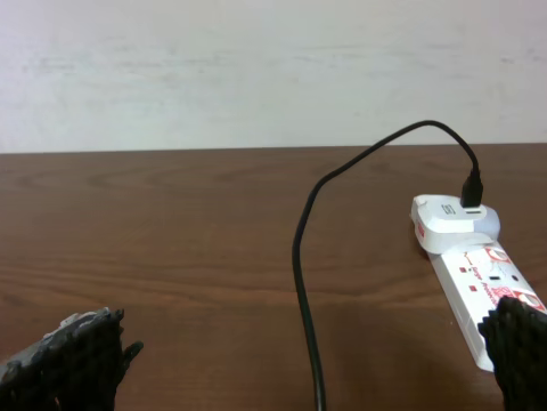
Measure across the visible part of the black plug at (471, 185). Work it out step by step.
Real span ≈ 3.2 cm
Edge pixels: (471, 171), (471, 207)
Apparent span = 207 - 171 = 36 px
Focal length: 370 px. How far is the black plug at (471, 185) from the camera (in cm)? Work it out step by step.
Depth = focal length · real span / apparent span = 370 · 3.2 / 36 = 32.9 cm
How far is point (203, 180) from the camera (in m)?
0.529
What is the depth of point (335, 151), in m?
0.591
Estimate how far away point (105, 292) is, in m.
0.345
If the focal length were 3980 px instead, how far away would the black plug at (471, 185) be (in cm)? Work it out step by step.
Depth = focal length · real span / apparent span = 3980 · 3.2 / 36 = 353.8 cm
